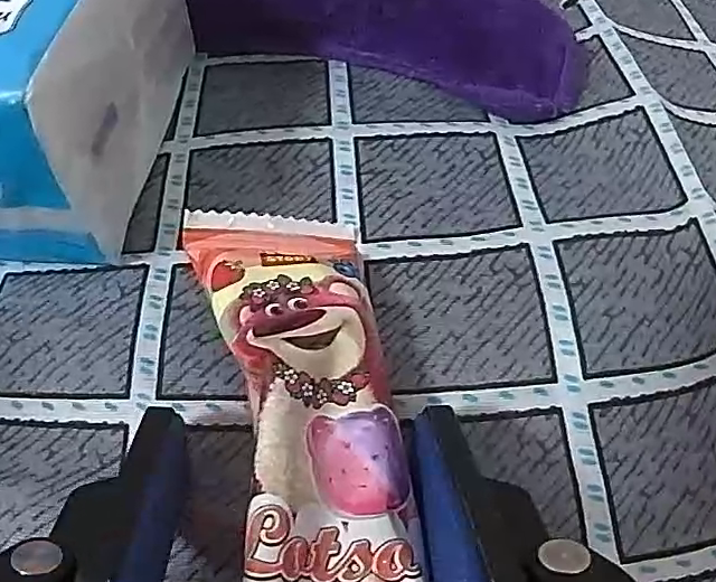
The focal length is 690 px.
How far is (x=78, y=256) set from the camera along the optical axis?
0.14 metres

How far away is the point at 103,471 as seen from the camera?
120 mm

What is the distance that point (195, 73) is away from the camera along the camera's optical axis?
191 mm

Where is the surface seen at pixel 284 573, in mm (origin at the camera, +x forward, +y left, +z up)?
(94, 10, -41)

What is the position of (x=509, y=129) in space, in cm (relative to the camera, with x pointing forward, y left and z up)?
(17.4, -4.0, 4.2)

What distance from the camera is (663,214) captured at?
0.15 meters

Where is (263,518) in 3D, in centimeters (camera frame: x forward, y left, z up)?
(9.9, 1.4, -3.4)

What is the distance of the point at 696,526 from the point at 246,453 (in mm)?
84

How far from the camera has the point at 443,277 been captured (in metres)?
0.15

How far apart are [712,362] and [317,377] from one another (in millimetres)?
81

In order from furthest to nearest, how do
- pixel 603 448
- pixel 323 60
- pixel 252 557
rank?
1. pixel 323 60
2. pixel 603 448
3. pixel 252 557

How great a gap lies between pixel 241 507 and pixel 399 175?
87 mm

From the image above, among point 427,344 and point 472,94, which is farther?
point 472,94

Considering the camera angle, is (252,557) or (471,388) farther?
(471,388)

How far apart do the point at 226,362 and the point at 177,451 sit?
0.098 ft

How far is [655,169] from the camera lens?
0.16 m

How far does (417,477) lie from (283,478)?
0.02 meters

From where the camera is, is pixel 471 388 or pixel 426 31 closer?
pixel 471 388

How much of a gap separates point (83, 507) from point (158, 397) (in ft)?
0.15

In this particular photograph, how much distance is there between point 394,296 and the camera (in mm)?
143

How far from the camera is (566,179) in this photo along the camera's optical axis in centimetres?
16.2

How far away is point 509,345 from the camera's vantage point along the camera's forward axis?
0.14 metres

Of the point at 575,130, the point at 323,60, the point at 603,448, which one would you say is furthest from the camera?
the point at 323,60
